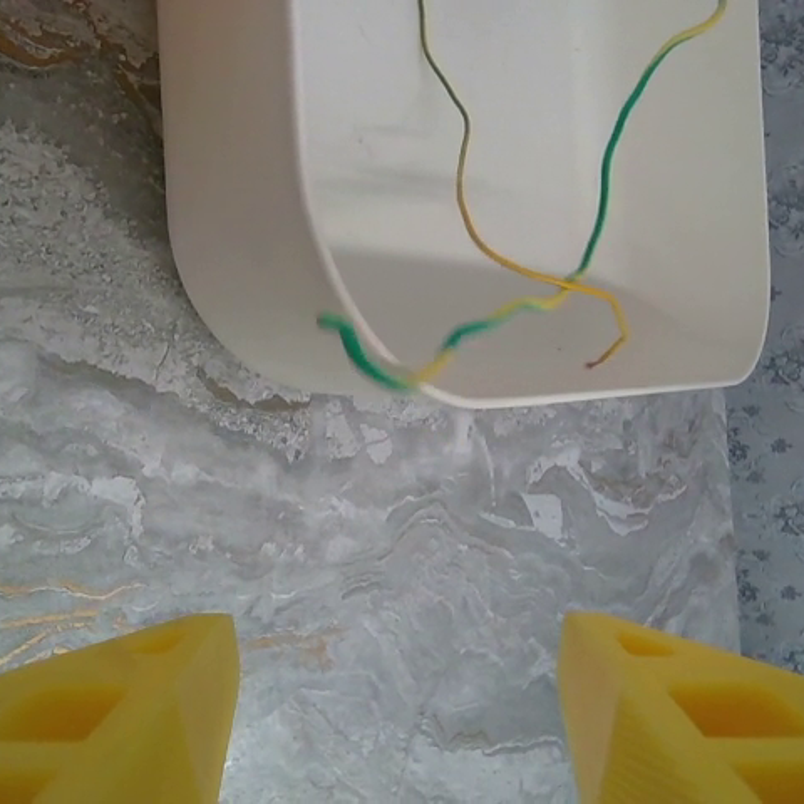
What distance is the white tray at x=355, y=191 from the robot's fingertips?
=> ~17.4 cm
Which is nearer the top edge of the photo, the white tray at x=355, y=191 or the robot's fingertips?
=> the white tray at x=355, y=191
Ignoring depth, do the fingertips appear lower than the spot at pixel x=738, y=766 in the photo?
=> no
